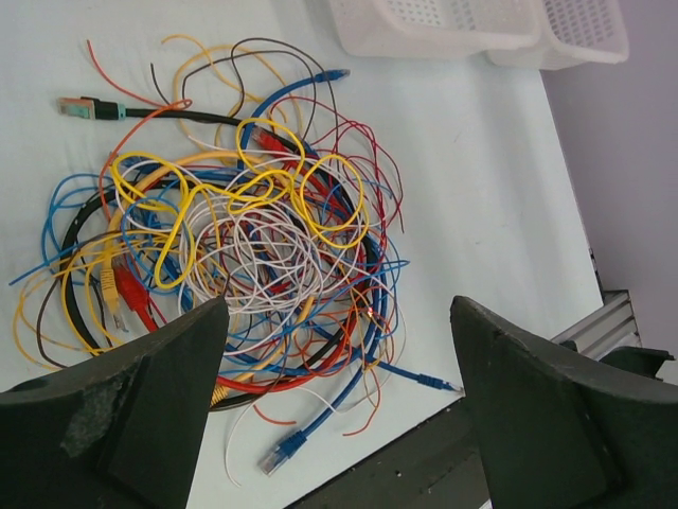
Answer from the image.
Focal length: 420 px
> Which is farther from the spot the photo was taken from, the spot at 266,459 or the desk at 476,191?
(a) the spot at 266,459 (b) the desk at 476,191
(b) the desk at 476,191
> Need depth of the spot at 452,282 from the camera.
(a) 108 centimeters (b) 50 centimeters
(b) 50 centimeters
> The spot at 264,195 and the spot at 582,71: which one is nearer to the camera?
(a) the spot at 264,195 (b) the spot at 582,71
(a) the spot at 264,195
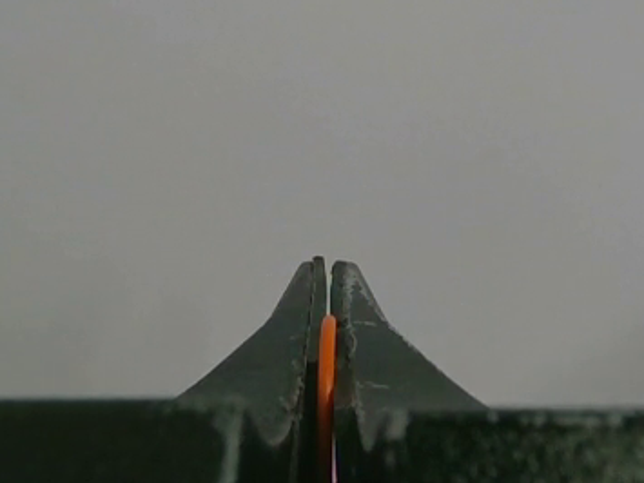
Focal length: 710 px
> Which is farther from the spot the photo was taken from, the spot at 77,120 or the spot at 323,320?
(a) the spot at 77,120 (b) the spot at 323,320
(a) the spot at 77,120
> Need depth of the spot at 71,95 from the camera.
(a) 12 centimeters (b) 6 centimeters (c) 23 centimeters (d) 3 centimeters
(c) 23 centimeters
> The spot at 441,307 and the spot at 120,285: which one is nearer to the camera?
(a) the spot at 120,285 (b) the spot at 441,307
(a) the spot at 120,285
